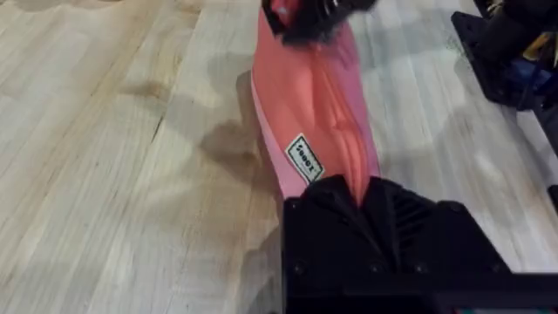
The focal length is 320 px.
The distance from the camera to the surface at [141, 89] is three hundred six millimetres.
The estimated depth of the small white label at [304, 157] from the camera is one hundred ninety-five millimetres.
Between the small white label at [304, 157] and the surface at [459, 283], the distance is one hundred seventeen millimetres.
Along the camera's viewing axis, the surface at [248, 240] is two hundred forty-five millimetres out.
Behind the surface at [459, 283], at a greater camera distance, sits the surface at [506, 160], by two hundred sixty-nine millimetres.
